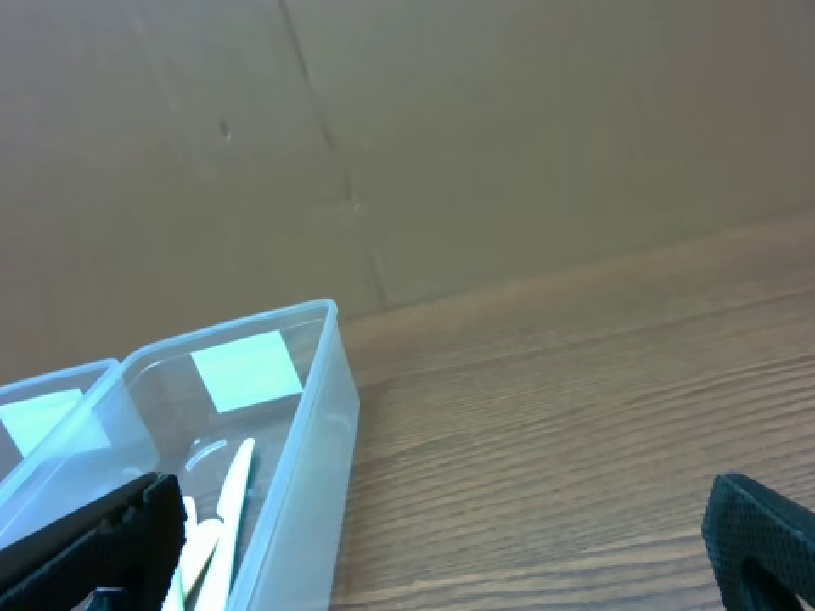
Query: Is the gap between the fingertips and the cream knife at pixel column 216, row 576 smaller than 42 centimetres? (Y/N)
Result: Y
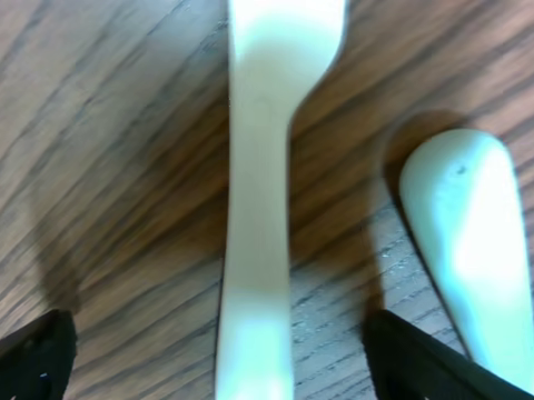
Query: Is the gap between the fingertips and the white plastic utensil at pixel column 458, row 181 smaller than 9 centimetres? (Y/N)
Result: Y
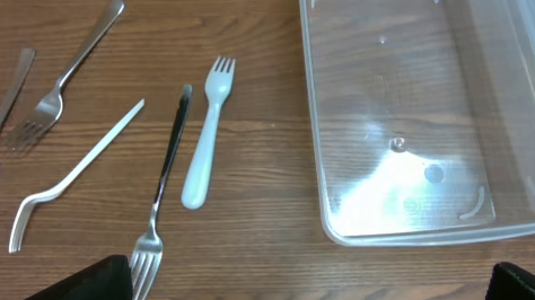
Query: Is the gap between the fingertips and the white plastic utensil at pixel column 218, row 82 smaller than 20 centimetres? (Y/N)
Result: N
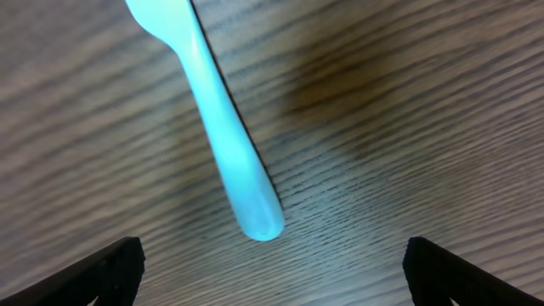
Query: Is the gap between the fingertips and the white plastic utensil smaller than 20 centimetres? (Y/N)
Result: Y
